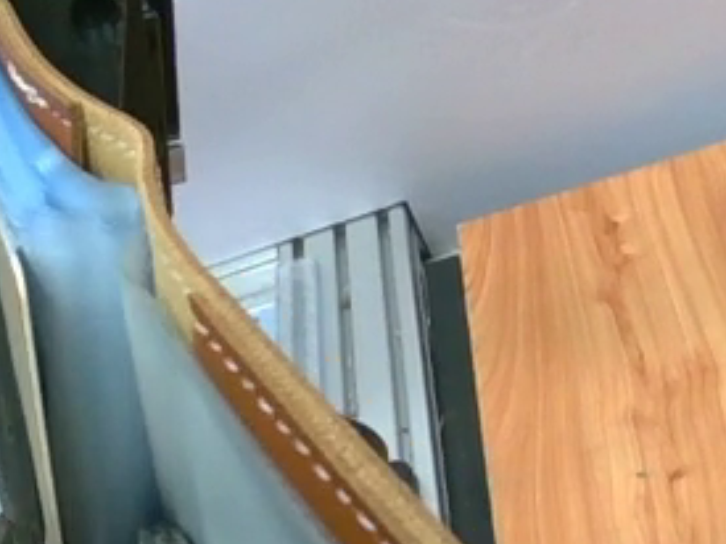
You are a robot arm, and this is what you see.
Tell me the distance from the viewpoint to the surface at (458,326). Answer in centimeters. approximately 69.2 centimeters
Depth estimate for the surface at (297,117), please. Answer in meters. approximately 0.721 meters
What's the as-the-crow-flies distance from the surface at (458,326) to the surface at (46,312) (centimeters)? approximately 57.2 centimeters
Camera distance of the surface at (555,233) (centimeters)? approximately 70.6 centimeters
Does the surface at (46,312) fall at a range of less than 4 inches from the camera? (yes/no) no
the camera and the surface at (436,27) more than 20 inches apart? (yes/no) yes
